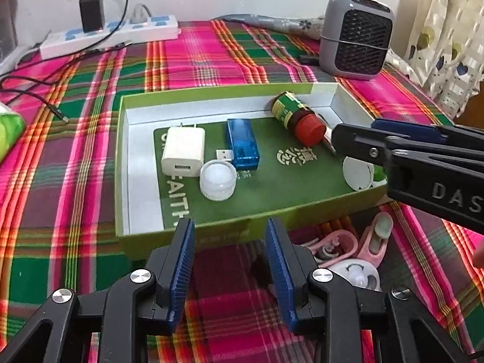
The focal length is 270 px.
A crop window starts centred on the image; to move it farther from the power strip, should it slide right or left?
right
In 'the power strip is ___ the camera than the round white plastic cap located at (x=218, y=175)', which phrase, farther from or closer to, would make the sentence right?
farther from
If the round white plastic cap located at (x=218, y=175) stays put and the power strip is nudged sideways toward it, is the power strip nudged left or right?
right
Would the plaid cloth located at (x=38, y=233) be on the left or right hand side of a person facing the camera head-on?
right
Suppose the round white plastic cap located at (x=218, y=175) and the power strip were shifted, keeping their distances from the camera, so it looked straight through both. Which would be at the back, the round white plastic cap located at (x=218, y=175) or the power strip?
the power strip
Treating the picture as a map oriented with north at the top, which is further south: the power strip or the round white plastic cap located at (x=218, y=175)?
the round white plastic cap
